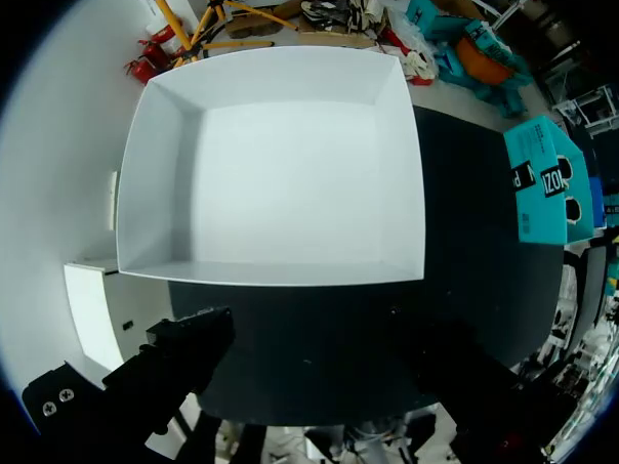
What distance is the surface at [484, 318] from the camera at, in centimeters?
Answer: approximately 34.6 centimeters
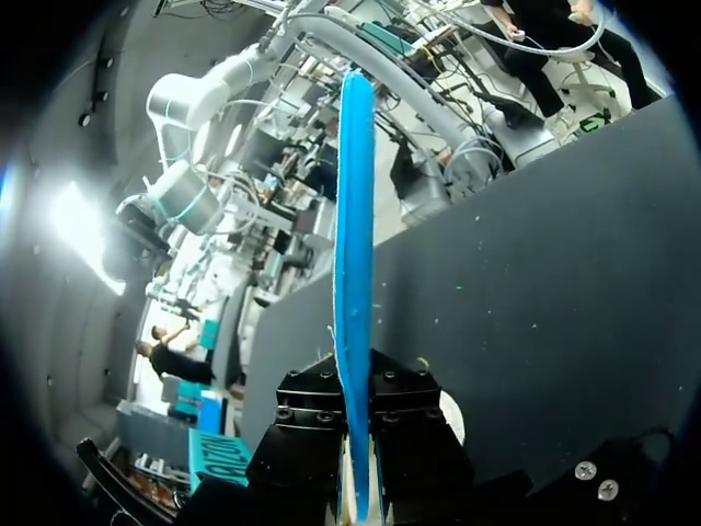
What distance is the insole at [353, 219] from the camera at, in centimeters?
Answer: approximately 6.9 centimeters
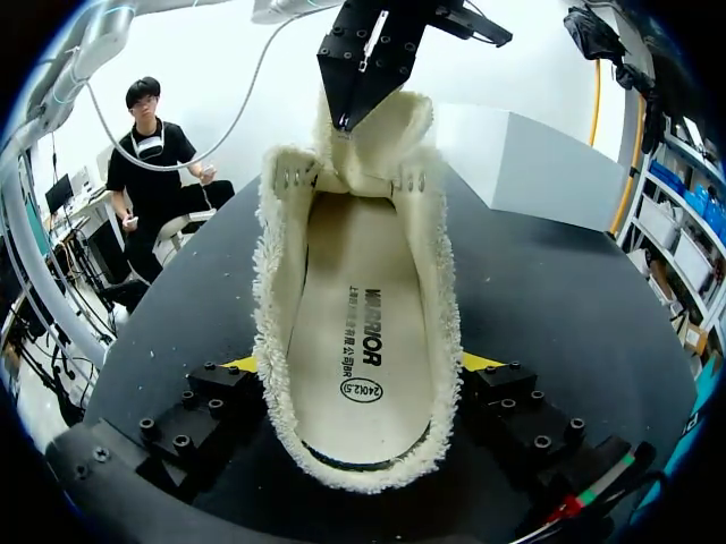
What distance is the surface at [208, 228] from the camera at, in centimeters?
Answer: approximately 24.9 centimeters
